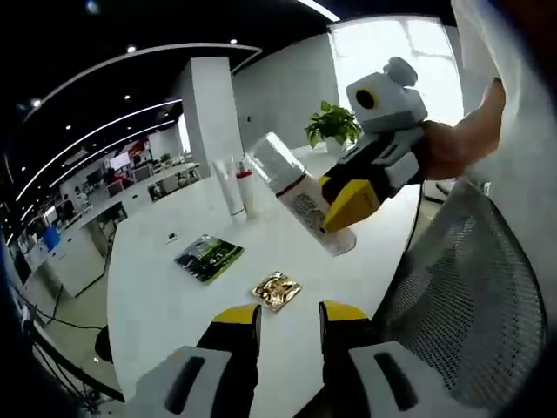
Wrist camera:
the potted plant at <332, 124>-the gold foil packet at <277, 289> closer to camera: The gold foil packet
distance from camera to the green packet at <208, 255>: 37.6 cm
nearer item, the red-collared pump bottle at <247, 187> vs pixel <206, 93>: The red-collared pump bottle at <247, 187>
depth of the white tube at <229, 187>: 43.0 cm
